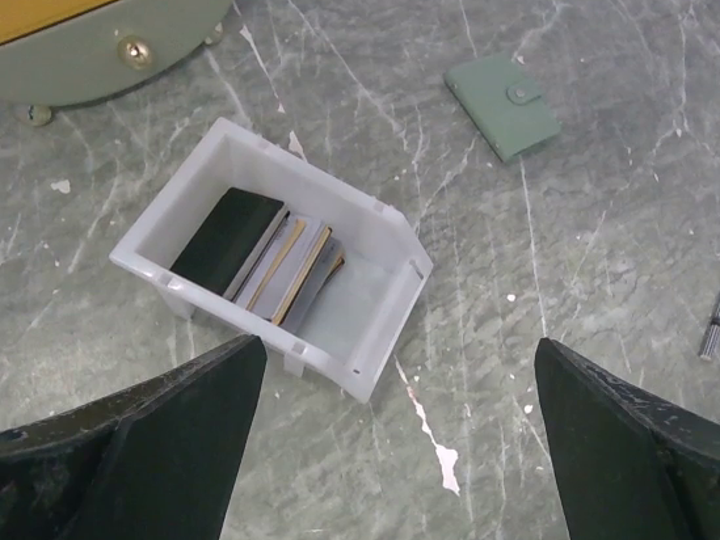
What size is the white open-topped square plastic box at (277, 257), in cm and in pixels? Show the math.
Physical size ≈ 18.4 cm
Edges: (158, 193), (403, 325)
Size in the image = √((403 − 158)² + (325 − 193)²) = 278 px
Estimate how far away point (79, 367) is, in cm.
34.7
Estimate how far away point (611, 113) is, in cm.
54.8
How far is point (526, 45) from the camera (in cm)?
54.8
